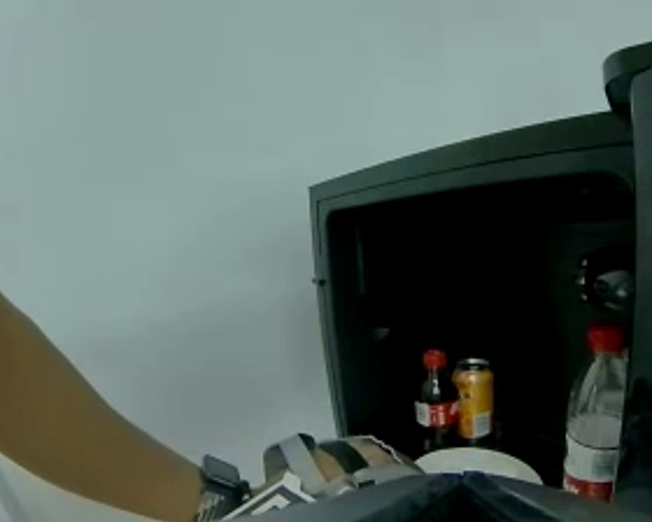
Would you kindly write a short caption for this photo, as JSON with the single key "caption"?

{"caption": "An arm reaching near an open dark compartment with drinks inside"}

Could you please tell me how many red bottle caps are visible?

Two red caps

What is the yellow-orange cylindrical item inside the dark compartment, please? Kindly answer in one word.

Can

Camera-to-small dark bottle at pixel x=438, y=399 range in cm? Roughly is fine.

41

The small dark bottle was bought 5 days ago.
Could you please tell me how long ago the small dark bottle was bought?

The small dark bottle was bought 5 days ago.

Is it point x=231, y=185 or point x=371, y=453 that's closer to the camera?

point x=371, y=453

